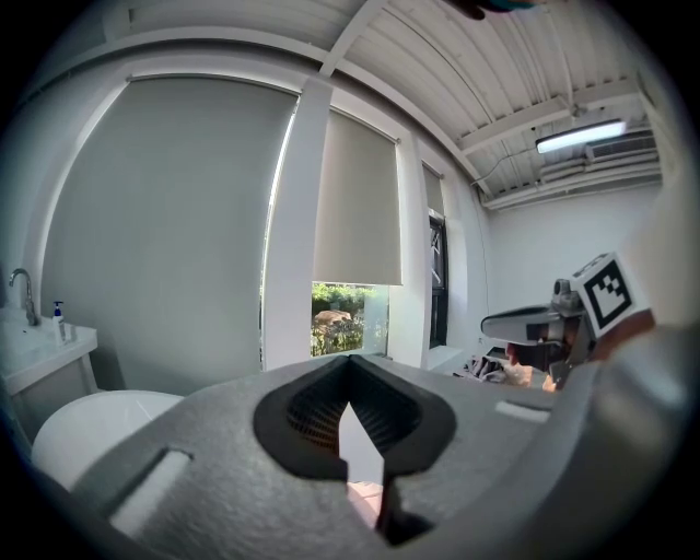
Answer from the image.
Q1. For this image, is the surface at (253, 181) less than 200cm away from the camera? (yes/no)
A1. Yes

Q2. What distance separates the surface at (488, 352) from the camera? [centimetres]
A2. 214.1cm, roughly.

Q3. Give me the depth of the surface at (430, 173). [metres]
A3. It's roughly 1.766m from the lens.

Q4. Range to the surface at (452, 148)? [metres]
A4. Roughly 1.476m from the viewpoint.

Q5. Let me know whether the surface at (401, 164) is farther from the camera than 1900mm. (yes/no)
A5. No

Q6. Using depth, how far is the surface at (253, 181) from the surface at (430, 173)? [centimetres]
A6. Roughly 199.2cm.

